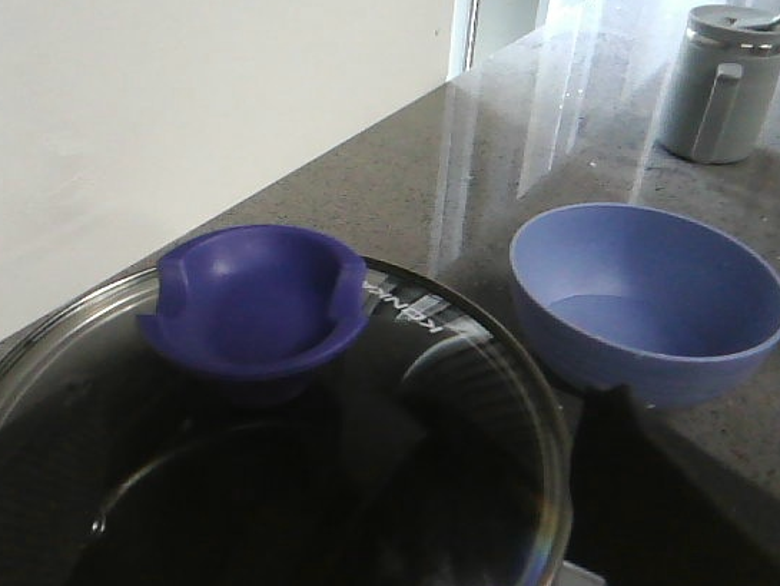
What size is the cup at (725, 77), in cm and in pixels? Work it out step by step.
True size ≈ 14.3 cm
Edges: (702, 162), (745, 7)
Size in pixels = sqrt((745 - 702)^2 + (162 - 7)^2) = 161 px
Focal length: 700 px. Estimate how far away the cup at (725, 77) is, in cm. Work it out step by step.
Distance from the camera = focal length * true size / size in pixels = 700 * 14.3 / 161 = 62.2 cm
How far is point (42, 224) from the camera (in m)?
0.432
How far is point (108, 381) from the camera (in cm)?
21.1
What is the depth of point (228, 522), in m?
0.172
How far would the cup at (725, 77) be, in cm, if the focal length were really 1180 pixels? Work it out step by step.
Distance from the camera = focal length * true size / size in pixels = 1180 * 14.3 / 161 = 104.8 cm
